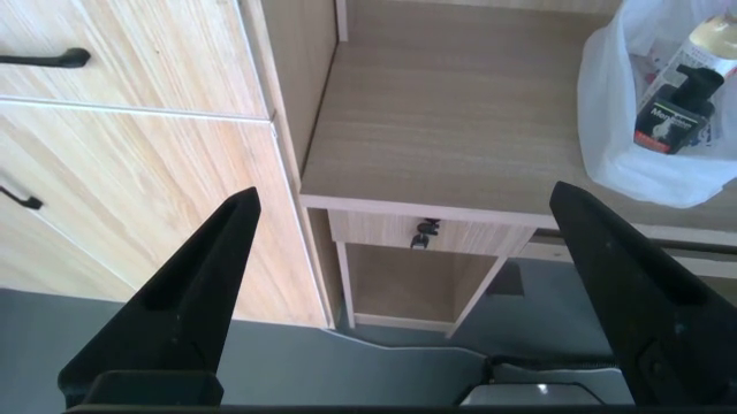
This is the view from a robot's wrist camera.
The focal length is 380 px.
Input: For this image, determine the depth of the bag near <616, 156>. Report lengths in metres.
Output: 0.42
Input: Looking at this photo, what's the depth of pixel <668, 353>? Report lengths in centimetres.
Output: 8
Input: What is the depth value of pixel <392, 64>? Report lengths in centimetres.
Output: 60
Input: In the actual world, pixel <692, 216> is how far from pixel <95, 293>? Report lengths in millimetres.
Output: 1246
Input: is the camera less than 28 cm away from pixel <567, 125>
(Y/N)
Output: N
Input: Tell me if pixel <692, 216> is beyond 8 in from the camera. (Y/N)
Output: Y
